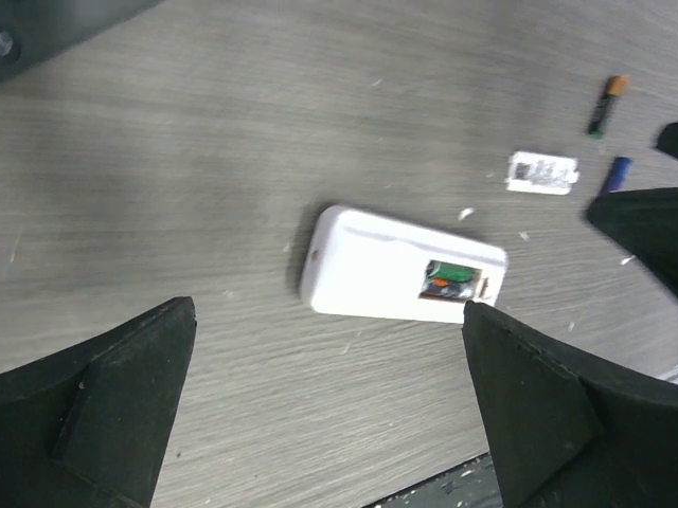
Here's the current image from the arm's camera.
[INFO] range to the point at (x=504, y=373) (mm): 114
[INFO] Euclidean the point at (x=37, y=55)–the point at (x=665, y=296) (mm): 569
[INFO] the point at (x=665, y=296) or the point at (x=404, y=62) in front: point at (x=404, y=62)
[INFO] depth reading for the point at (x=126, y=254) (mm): 169
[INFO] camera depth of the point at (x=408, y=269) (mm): 224
